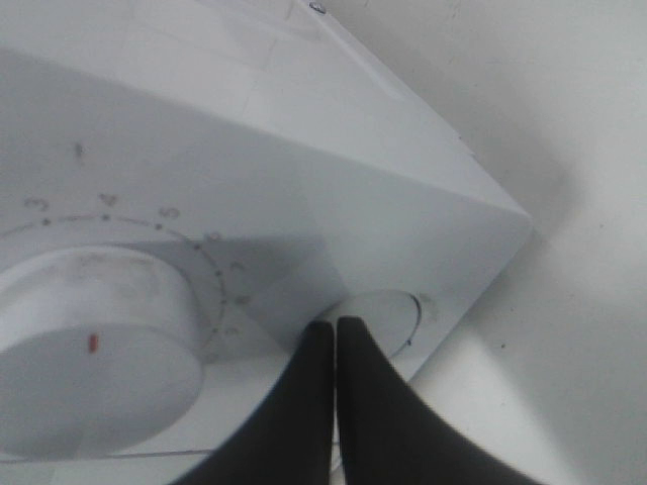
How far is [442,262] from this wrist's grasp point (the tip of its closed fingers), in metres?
0.036

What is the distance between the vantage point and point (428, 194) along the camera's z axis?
0.353 feet

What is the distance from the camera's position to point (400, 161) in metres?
0.109

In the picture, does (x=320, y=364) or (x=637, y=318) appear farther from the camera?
(x=637, y=318)

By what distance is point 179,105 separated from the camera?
7.8 centimetres

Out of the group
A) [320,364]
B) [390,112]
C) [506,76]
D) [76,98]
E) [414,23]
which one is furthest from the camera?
[414,23]

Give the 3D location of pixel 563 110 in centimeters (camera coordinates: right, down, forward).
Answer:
(7.1, -3.3, 15.0)

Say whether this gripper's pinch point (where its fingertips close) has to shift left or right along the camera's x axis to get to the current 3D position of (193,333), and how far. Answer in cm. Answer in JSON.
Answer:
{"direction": "left", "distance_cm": 2.3}

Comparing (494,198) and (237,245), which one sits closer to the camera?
(237,245)

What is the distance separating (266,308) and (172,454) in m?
0.053

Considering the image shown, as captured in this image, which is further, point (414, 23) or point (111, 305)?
point (414, 23)

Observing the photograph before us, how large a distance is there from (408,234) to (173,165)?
0.053 metres

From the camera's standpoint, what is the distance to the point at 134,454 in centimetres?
12.5

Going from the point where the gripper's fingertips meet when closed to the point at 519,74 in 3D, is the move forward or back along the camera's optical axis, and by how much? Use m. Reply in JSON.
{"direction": "forward", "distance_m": 0.047}

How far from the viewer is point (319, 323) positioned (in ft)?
0.370

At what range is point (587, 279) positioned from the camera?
0.432 ft

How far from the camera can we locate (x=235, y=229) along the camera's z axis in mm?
94

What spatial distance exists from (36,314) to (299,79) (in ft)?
0.251

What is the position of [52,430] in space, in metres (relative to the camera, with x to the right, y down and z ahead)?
(-0.045, 0.034, 0.085)

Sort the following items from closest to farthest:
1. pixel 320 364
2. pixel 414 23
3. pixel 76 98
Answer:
1. pixel 76 98
2. pixel 320 364
3. pixel 414 23

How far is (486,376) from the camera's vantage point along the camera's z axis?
0.492ft

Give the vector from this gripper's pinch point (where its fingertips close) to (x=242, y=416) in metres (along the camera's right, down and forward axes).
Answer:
(-0.021, 0.018, 0.009)

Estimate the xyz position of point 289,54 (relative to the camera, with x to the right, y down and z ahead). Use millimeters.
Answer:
(-9, -47, 140)

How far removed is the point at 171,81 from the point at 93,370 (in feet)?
0.155

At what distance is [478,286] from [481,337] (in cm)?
3.0

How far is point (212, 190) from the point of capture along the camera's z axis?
87 millimetres

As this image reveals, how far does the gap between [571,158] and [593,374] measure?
0.193ft
